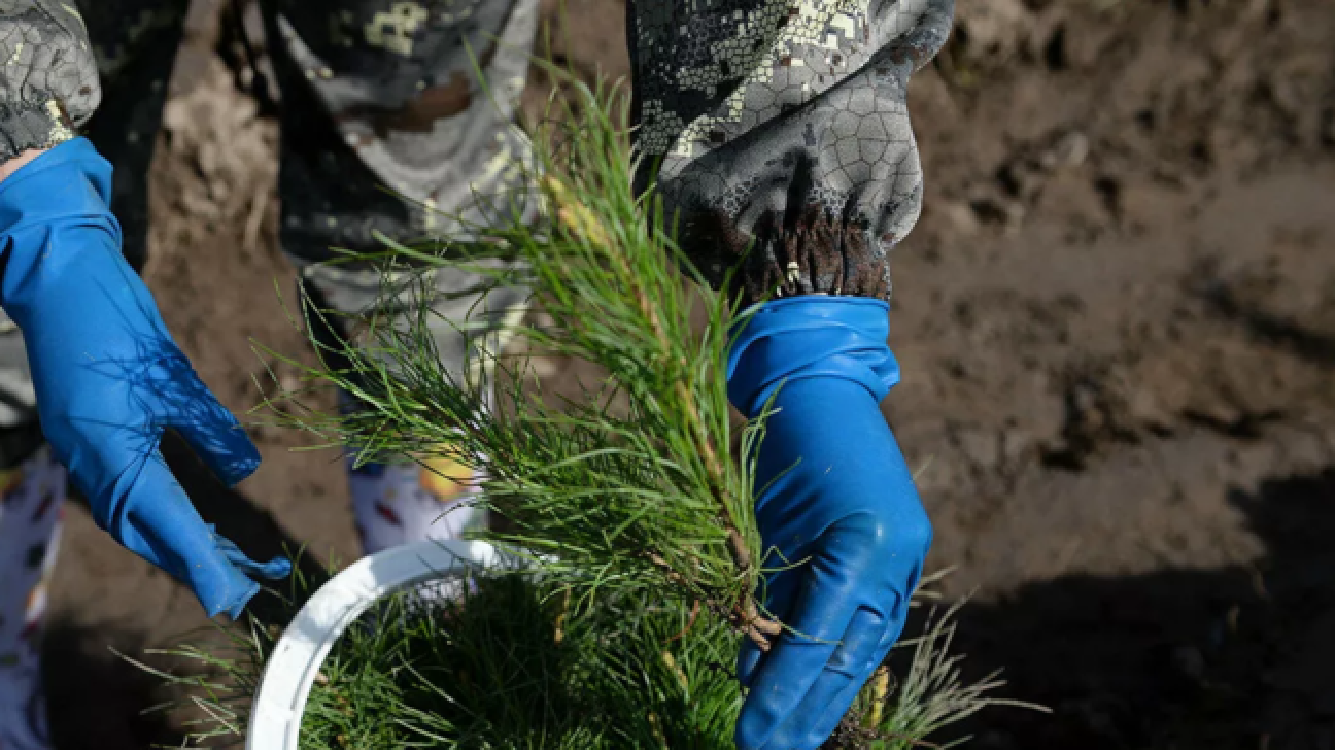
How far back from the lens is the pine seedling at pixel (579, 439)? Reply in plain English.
The distance between the lens and the pine seedling at pixel (579, 439) is 67.9 centimeters.
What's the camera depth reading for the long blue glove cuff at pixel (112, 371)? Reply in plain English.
The depth of the long blue glove cuff at pixel (112, 371) is 74.4 centimeters.
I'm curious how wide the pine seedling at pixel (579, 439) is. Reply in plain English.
The true width of the pine seedling at pixel (579, 439) is 16.8 centimeters.
